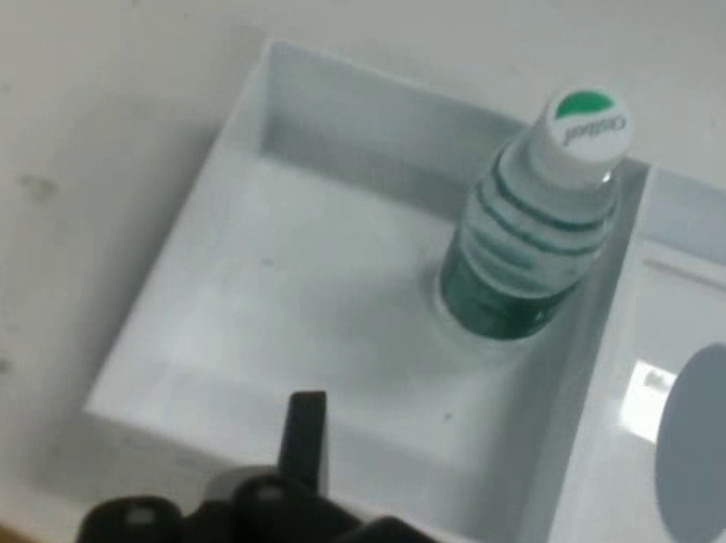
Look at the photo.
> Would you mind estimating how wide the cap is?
~33 mm
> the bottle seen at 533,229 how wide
~57 mm
